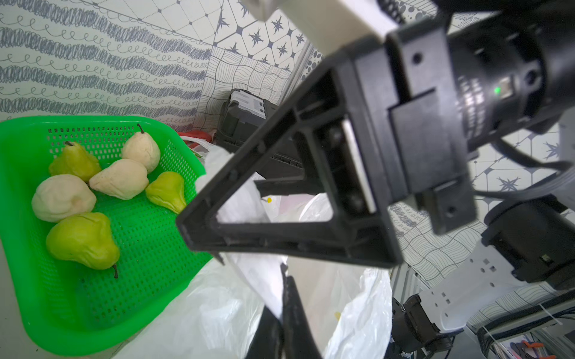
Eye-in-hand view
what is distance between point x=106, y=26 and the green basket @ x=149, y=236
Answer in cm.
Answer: 38.1 cm
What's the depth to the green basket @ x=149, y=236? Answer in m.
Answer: 0.378 m
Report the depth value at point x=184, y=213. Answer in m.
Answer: 0.080 m
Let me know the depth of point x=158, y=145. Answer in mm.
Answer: 474 mm
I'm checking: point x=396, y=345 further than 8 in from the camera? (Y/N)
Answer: Y
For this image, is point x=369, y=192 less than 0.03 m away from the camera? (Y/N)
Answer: N
